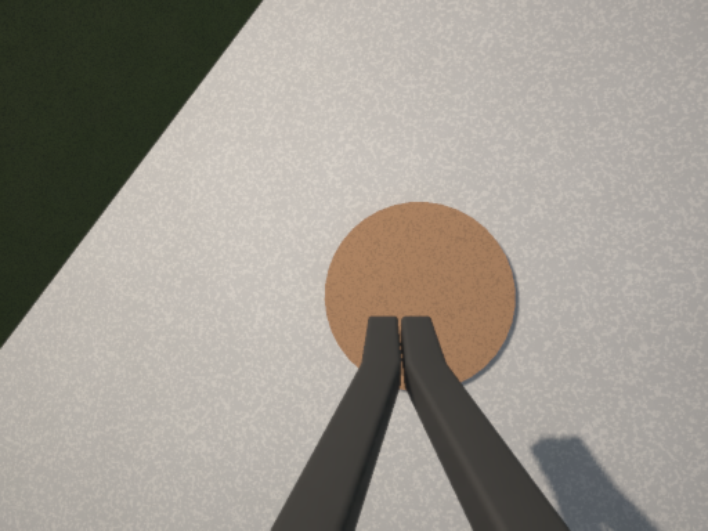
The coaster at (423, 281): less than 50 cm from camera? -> yes
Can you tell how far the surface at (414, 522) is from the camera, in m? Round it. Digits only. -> 0.23
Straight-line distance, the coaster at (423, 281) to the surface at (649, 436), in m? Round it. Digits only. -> 0.13
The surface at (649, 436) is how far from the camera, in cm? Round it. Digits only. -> 21
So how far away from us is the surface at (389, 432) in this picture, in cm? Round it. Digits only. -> 23
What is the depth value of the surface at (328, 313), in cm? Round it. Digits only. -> 24
